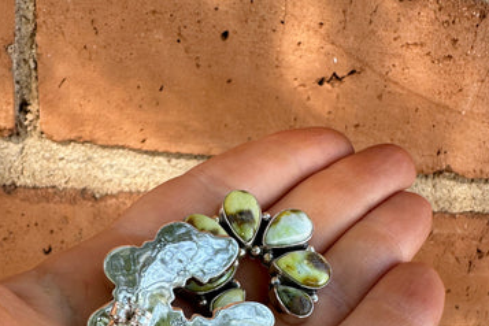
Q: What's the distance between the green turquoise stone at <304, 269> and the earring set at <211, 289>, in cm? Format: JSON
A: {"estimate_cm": 2.1}
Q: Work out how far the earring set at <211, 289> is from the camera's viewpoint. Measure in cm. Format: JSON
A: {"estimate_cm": 23.3}
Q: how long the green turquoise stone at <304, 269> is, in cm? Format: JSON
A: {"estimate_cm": 1.2}
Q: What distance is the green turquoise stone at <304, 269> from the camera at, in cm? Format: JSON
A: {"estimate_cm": 22.8}
